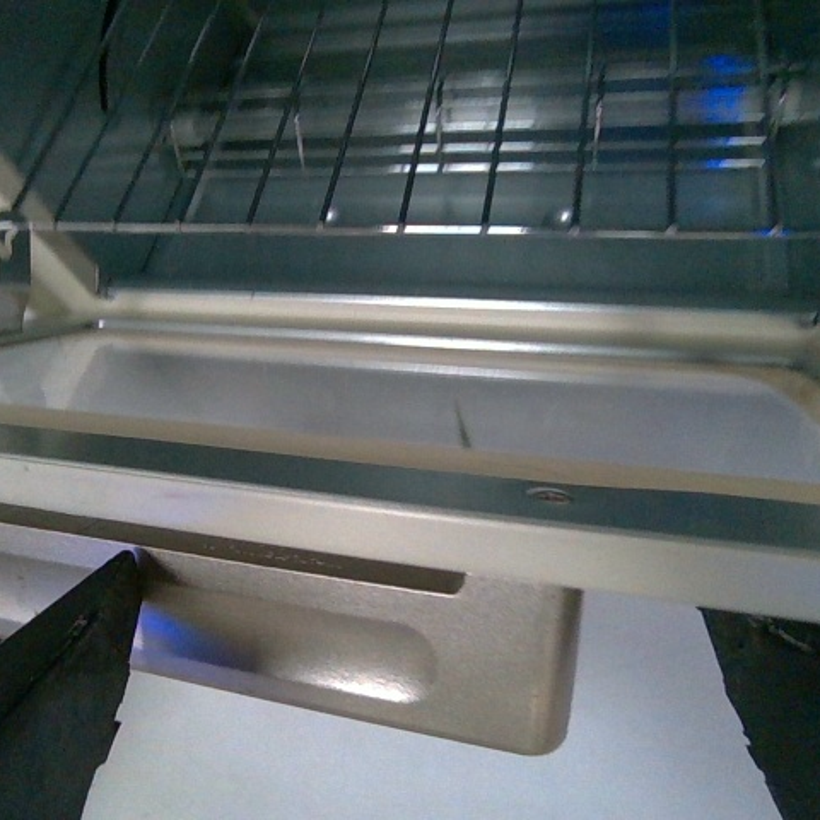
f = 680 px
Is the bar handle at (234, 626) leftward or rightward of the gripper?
left
